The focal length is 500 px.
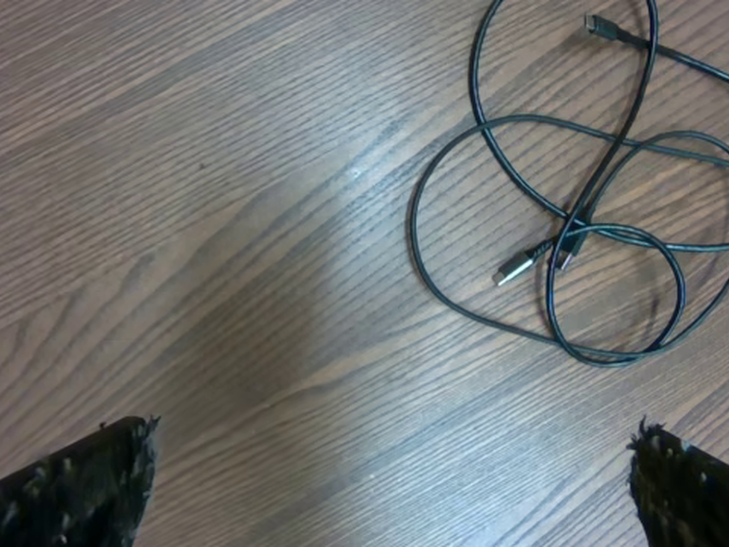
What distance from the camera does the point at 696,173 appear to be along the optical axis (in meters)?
0.339

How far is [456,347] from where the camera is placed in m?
0.338

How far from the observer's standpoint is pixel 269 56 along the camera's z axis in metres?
0.315

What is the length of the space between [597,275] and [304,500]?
0.258 m

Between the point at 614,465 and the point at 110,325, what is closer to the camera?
the point at 110,325

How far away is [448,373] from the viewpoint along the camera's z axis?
0.339m

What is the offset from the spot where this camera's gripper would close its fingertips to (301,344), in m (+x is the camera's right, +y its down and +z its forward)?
(-0.047, 0.013, 0.236)

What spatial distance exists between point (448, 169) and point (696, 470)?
27.4cm

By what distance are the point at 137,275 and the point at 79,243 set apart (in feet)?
0.128

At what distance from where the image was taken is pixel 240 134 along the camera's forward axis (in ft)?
1.042

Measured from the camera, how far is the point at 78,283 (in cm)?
31.9

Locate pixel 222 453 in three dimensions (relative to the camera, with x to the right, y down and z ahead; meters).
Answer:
(-0.094, 0.119, 0.334)

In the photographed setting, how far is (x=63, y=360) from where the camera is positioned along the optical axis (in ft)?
1.056

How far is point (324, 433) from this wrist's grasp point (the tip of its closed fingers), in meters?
0.255

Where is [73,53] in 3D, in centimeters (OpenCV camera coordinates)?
(-17.4, -13.2, 30.8)

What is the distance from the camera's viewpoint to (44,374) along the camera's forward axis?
322 millimetres

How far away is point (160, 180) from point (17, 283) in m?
0.107

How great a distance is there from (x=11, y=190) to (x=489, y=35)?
0.316 m

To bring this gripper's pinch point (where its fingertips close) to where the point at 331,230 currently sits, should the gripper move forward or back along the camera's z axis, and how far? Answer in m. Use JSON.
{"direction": "forward", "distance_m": 0.231}

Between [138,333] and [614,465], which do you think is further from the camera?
[614,465]

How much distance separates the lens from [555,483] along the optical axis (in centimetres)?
35.2

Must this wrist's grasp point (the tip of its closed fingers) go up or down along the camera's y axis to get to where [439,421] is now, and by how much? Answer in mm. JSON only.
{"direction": "down", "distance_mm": 69}

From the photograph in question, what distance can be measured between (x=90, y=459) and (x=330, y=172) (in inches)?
10.32

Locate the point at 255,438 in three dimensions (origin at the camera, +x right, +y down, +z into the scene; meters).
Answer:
(-0.072, 0.110, 0.334)
